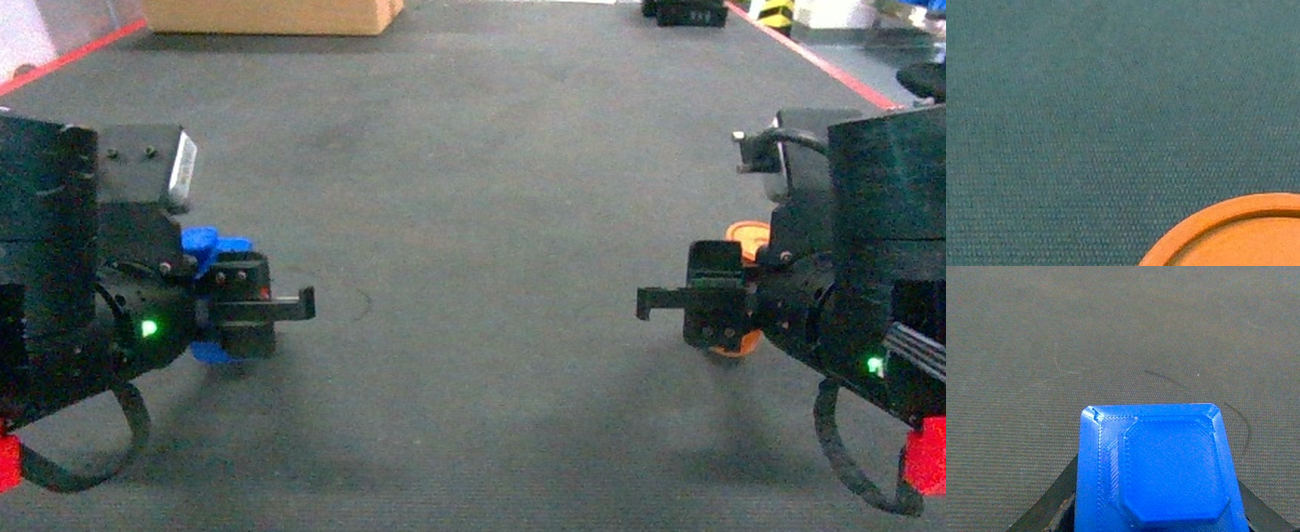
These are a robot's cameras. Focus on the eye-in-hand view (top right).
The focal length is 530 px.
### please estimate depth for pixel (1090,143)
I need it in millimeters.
221

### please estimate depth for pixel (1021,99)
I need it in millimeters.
245

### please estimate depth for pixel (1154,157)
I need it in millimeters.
211

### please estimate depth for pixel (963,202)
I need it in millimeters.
205

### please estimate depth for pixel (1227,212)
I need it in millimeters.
74

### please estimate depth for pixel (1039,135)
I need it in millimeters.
227

